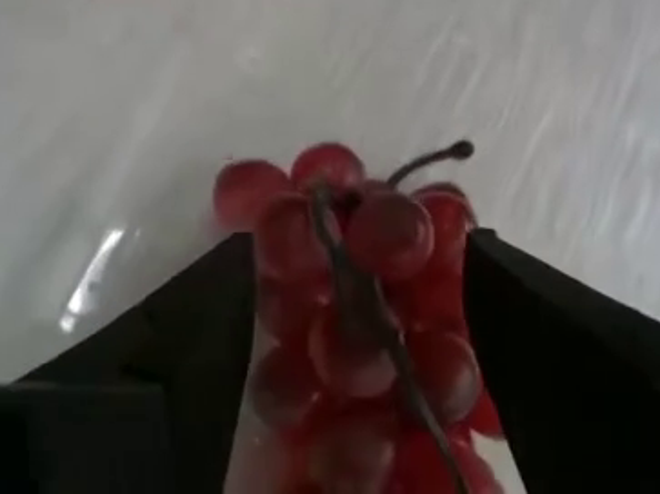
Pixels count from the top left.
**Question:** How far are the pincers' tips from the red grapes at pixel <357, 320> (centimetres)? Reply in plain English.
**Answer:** The red grapes at pixel <357, 320> is located 1 cm from the end effector's fingertips.

